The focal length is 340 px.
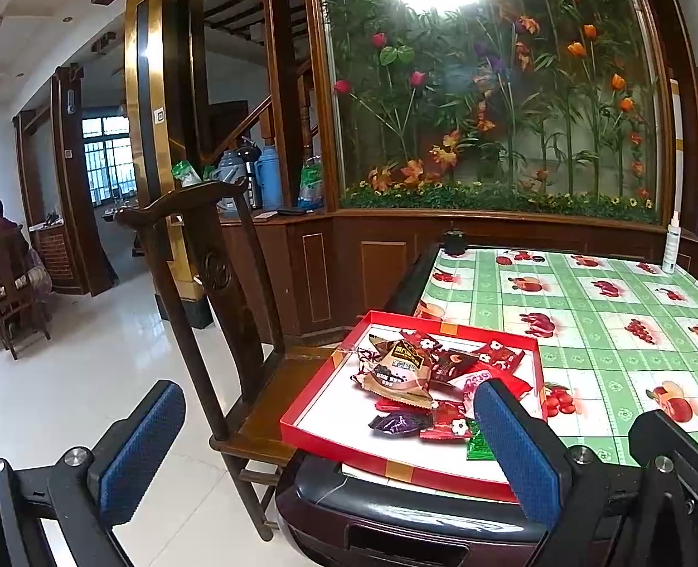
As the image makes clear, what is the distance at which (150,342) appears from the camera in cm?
205.9

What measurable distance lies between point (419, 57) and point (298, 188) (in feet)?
3.089

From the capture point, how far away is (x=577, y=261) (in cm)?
78.7

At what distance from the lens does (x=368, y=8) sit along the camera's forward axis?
1.310 meters

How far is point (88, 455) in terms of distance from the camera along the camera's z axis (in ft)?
0.194

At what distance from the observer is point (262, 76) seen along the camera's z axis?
460.5cm

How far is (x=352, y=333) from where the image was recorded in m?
0.472

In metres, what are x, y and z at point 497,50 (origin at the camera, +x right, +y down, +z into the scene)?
(0.711, -1.080, 1.226)

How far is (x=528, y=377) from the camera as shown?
1.274 feet

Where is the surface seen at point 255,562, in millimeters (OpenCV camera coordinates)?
(-266, 843, 751)

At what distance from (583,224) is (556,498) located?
1.691m

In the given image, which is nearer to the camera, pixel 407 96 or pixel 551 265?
pixel 551 265

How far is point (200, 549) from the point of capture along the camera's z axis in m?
0.771

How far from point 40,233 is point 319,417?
462.2cm

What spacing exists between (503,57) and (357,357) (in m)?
1.561

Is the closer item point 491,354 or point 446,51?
point 491,354

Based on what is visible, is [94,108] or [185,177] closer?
[185,177]

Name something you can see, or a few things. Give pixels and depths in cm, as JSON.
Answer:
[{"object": "shallow red tray", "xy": [323, 389], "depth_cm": 39.4}, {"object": "brown packet", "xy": [397, 368], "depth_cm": 35.2}, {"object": "wooden chair", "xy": [222, 306], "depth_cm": 71.5}]
